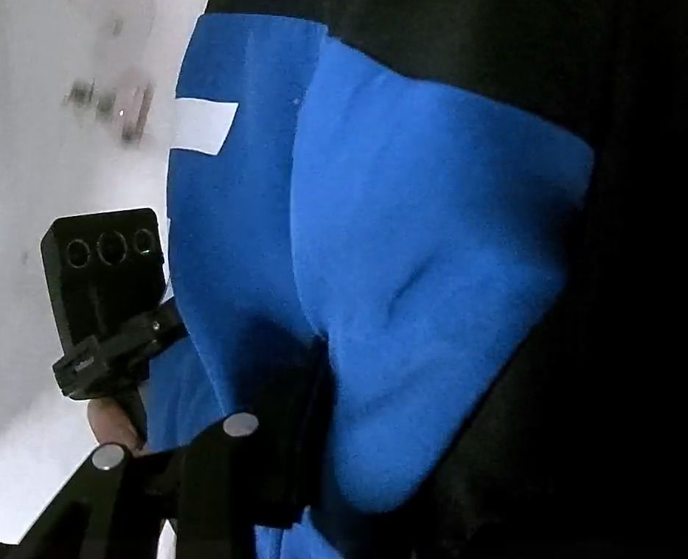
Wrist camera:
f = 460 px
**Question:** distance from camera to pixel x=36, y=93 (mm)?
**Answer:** Looks like 891 millimetres.

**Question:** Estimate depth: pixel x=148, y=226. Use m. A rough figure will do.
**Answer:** The depth is 0.20 metres.

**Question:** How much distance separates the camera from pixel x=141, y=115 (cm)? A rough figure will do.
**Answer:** Approximately 101 centimetres.

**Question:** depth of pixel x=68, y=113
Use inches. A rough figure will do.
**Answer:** It's roughly 38 inches from the lens.

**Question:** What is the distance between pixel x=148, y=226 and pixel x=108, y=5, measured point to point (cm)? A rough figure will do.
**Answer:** Straight line: 91 centimetres.

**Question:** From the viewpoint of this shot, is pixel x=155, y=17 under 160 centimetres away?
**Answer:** Yep.

